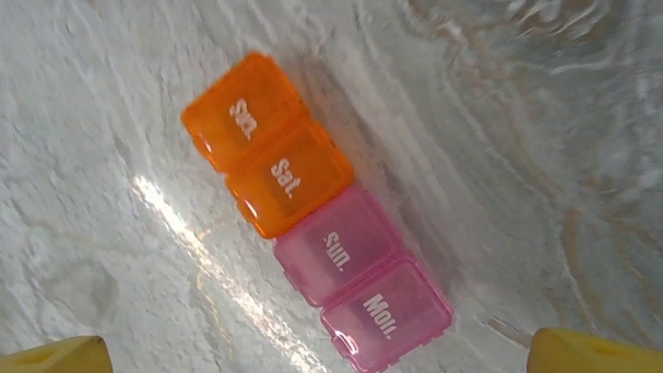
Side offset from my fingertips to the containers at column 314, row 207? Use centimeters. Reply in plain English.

Close to 0.1 cm to the left.

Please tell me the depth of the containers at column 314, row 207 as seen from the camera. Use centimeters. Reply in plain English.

14.7 cm, roughly.

